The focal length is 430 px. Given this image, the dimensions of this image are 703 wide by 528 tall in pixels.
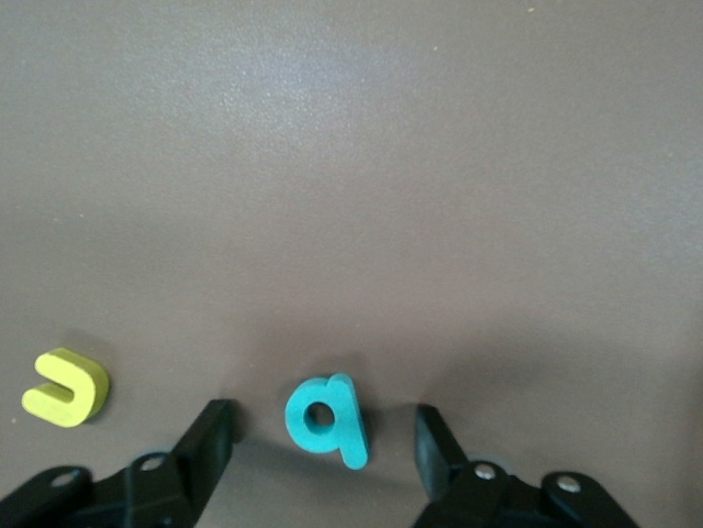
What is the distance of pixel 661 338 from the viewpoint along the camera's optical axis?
141mm

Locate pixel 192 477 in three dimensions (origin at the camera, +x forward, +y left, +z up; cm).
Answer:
(11.9, 4.6, -6.0)

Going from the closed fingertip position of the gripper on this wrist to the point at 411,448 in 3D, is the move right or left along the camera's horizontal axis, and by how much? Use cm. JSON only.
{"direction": "right", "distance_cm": 3.1}

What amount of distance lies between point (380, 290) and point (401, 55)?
0.079 meters

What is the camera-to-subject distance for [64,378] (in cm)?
14.7

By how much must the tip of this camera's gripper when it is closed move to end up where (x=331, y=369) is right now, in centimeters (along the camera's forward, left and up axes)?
(-1.4, -0.3, 2.3)

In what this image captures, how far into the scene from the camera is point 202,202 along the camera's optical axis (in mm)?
148

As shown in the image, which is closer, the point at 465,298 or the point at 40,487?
the point at 40,487

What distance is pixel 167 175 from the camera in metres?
0.148

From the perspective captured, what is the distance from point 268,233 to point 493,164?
80 mm

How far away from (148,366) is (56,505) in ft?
0.201

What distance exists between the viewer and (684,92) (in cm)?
13.5

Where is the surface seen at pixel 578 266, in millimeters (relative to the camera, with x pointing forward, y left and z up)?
(141, -75, 0)

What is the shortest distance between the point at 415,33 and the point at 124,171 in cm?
11.1

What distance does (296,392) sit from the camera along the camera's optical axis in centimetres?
14.4

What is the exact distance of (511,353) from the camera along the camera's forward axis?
14.5 cm

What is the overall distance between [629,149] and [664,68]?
27 mm

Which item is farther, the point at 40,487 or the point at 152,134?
the point at 152,134

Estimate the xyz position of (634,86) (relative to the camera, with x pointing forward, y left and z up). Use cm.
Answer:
(13.6, -9.0, 5.8)

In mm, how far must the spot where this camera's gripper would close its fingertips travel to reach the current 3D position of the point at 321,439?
20

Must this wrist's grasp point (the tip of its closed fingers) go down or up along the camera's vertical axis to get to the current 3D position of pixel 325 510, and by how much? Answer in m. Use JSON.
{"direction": "down", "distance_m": 0.030}

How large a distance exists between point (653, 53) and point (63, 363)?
223 millimetres

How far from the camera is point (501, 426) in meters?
0.147

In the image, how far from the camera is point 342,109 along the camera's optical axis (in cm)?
14.3
